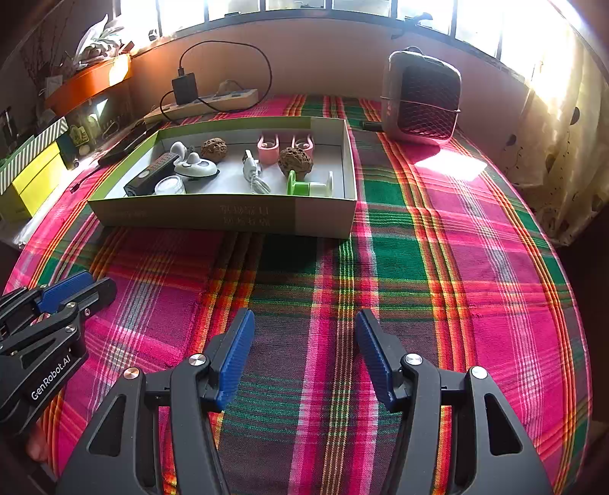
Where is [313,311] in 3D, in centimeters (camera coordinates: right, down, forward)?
(0.6, 3.1, 12.9)

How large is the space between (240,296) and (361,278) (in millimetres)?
74

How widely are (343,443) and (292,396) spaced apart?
0.117ft

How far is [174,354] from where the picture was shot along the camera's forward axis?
0.359 feet

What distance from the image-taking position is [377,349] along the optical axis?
8.1cm

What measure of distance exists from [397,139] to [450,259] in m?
0.20

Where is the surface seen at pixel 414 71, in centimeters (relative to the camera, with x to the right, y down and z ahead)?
(13.4, -22.1, 19.3)

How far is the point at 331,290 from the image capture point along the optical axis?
0.449 ft

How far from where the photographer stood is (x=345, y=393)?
0.10 metres

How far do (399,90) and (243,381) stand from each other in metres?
0.32

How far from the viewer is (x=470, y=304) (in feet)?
0.42

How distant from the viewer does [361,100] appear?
418mm

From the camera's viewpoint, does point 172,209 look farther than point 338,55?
No

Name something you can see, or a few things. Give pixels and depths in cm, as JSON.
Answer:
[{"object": "small heater", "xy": [420, 99], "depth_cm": 21.8}, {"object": "black flashlight", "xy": [150, 176], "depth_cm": 18.3}, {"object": "shallow green-and-white cardboard box", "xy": [213, 217], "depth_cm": 15.3}, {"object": "green-and-white spool", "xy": [309, 186], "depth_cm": 15.6}]

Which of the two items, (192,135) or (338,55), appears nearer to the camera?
(192,135)

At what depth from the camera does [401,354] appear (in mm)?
76

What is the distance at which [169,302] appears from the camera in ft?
0.42

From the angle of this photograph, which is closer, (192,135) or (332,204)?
(332,204)
